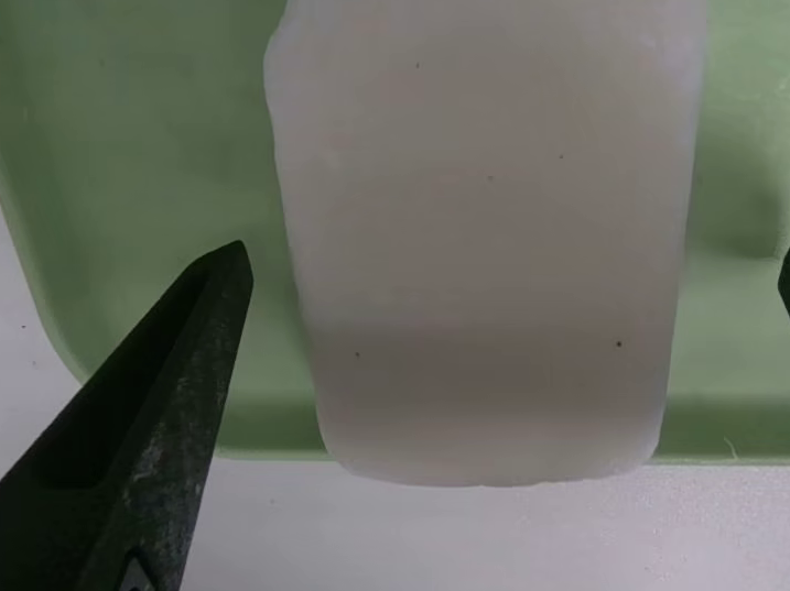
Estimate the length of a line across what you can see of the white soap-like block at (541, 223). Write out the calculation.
Real size: about 5.9 cm
Edges: (286, 230), (686, 220)
Apparent size = sqrt((686 - 286)^2 + (230 - 220)^2) = 400 px
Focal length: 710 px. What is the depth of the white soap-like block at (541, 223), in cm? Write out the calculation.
Depth = focal length * real size / apparent size = 710 * 5.9 / 400 = 10.5 cm
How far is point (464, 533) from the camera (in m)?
0.174
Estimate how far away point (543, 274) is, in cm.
10.6
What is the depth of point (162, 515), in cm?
8.3
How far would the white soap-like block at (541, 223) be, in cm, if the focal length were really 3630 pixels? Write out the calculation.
Depth = focal length * real size / apparent size = 3630 * 5.9 / 400 = 53.5 cm
